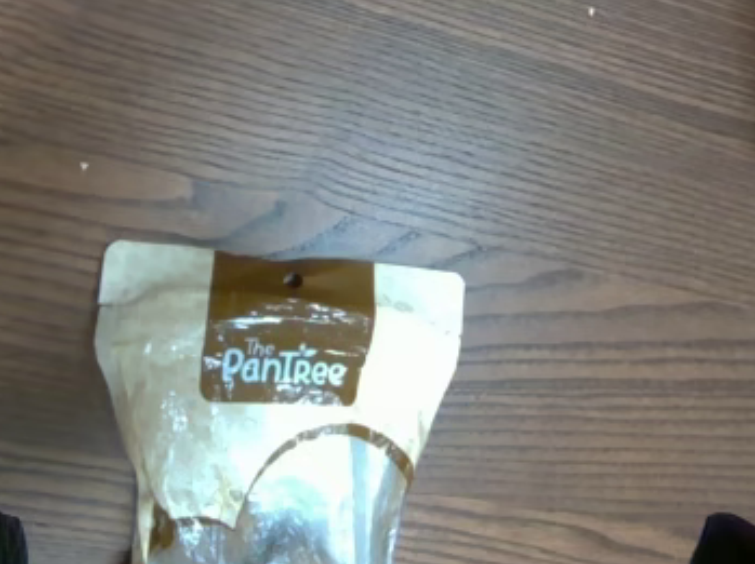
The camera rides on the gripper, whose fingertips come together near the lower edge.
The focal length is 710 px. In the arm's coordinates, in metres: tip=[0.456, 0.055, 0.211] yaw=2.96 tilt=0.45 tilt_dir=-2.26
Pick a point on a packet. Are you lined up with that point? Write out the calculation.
Packet: pixel (277, 361)
Where the gripper would land: (237, 348)
Error right in the image ≈ 0.016 m
Error up in the image ≈ -0.006 m
Image right, in the arm's axes = (cos(yaw), sin(yaw)) = (cos(2.96), sin(2.96)) = (-0.984, 0.181)
Image up, in the arm's axes = (-sin(yaw), cos(yaw)) = (-0.181, -0.984)
Move = error right · image right + error up · image up = 0.016 · (-0.984, 0.181) + (-0.006) · (-0.181, -0.984) = (-0.015, 0.009) m
New position = tip + move = (0.456, 0.055) + (-0.015, 0.009) = (0.441, 0.064) m
Distance to move = √((-0.015)² + 0.009²) = 0.017 m
Lined up (within 0.02 m)? 0.017 < 0.02, so yes
